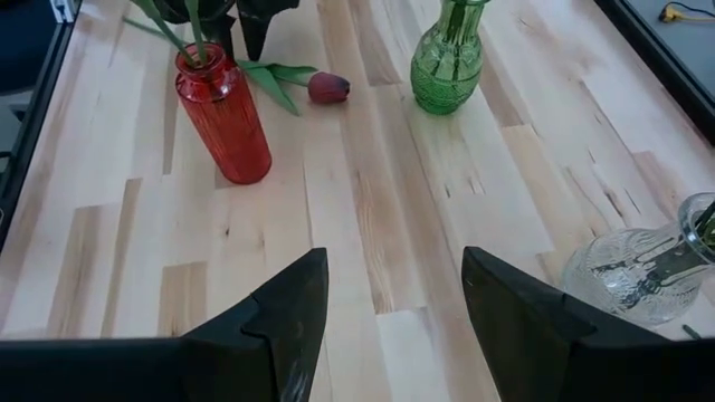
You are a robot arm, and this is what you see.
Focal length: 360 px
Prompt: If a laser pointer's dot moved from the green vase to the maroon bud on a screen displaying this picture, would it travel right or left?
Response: left

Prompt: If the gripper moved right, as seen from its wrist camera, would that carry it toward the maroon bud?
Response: no

